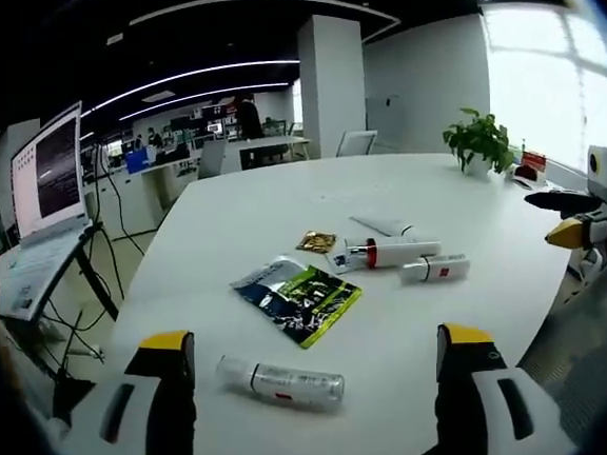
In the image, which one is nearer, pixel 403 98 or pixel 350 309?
pixel 350 309

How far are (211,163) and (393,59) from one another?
3118 millimetres

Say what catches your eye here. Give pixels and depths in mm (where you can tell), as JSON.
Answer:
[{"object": "stand", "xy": [31, 276]}, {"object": "white bottle", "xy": [433, 269], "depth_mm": 284}, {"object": "red band", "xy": [372, 253]}, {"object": "small gold packet", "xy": [317, 241], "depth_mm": 428}, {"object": "flat white tube", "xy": [382, 225], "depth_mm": 459}, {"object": "clear bottle", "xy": [280, 380]}]

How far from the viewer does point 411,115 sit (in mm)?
2668

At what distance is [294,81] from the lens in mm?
5373

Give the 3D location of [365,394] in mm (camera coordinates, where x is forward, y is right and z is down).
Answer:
(166, 58, 164)

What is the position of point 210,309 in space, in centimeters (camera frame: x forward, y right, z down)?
(28.6, -13.6, 11.7)

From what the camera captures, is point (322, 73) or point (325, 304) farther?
point (322, 73)

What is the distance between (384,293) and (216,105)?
543.5 cm

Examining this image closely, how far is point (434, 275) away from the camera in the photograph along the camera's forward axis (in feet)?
0.942

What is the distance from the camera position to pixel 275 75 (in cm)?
524.7

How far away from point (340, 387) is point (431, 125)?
3189 millimetres

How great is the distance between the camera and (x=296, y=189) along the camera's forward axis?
735 millimetres

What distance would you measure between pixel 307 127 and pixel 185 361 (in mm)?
3317

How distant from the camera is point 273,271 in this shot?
0.354 m

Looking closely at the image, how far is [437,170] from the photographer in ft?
3.010

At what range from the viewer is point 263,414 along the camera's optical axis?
0.155 meters

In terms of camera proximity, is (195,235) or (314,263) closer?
(314,263)
